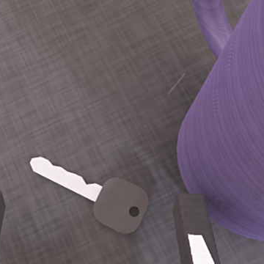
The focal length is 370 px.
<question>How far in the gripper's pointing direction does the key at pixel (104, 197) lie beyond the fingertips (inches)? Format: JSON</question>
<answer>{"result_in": 0.5}</answer>
